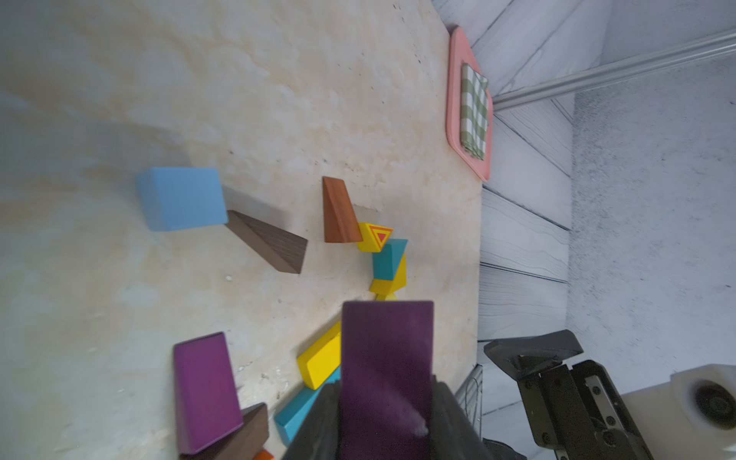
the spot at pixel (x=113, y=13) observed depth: 0.132 meters.
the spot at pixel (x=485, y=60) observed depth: 0.599 meters.
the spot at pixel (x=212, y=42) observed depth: 0.168 meters.
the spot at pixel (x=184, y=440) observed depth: 0.152 meters.
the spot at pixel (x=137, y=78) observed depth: 0.140 meters.
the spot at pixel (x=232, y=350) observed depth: 0.185 meters.
